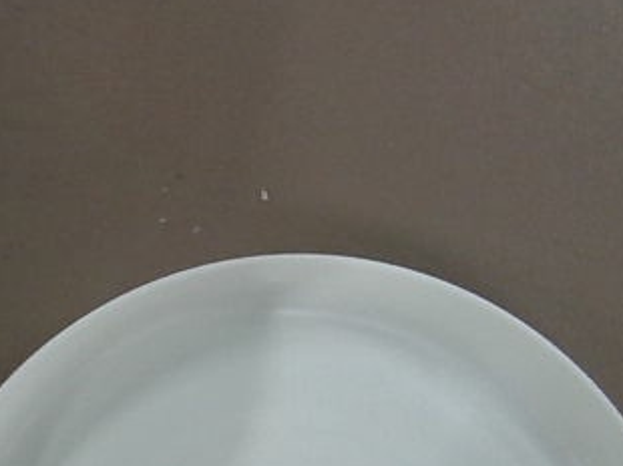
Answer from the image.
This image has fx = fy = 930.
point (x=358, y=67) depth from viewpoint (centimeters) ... 25.6
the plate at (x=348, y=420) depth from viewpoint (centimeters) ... 23.7
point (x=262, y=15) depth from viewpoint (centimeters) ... 25.4
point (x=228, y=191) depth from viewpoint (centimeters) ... 24.4
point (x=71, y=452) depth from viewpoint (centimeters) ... 22.1
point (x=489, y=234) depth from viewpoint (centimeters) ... 25.5
